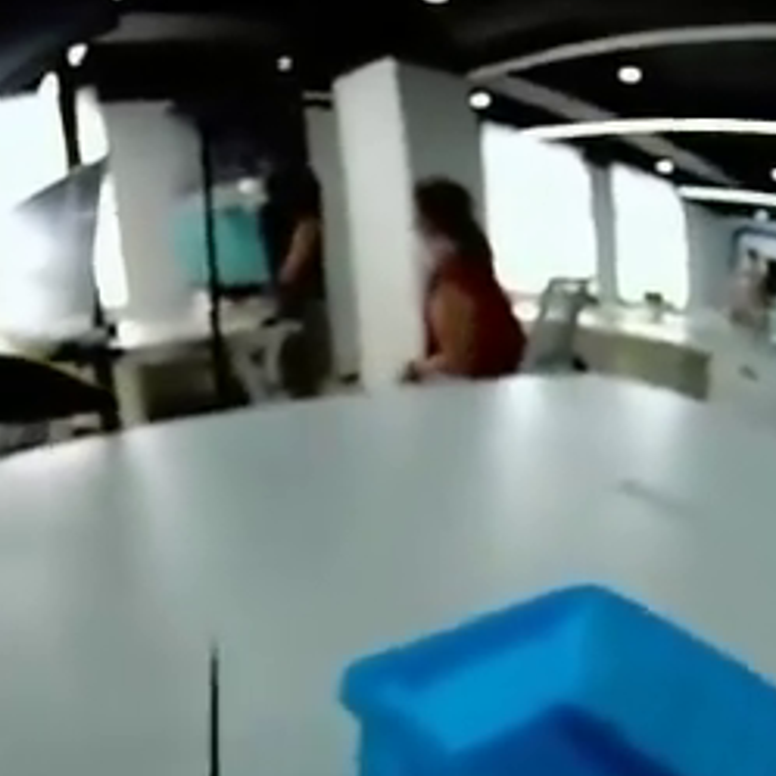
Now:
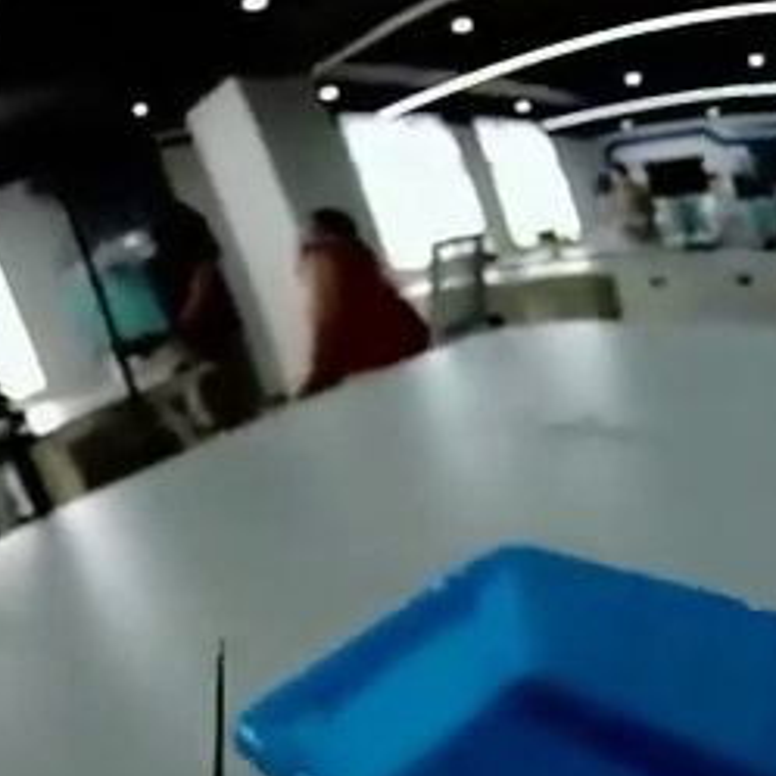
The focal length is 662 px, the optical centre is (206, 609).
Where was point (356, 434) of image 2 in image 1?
[441, 436]
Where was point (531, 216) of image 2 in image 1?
[642, 274]
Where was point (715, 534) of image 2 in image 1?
[757, 629]
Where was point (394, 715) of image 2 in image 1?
[464, 704]
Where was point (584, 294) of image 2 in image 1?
[674, 364]
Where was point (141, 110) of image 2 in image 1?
[285, 65]
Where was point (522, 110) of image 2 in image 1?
[662, 170]
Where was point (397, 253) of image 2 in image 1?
[503, 272]
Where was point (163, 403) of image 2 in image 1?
[242, 352]
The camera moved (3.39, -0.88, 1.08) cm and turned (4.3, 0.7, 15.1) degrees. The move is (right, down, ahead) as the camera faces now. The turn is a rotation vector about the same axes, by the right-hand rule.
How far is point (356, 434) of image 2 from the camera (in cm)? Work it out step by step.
Same point in image 1: (441, 436)
Lens distortion: too large to triangulate
Depth ≈ 64.4 cm
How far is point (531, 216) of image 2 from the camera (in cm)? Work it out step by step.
Same point in image 1: (642, 274)
Lens distortion: too large to triangulate
Depth ≈ 456.4 cm
